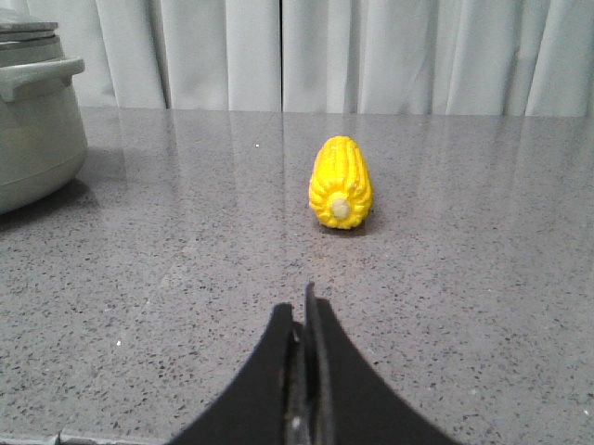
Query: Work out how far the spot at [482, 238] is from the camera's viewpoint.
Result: 0.351 meters
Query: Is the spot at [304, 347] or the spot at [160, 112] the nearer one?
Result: the spot at [304, 347]
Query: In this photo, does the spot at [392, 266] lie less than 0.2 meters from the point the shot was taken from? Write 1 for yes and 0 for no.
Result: 0
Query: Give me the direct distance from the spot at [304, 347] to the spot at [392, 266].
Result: 0.230 meters
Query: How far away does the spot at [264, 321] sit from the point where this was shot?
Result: 0.260 meters
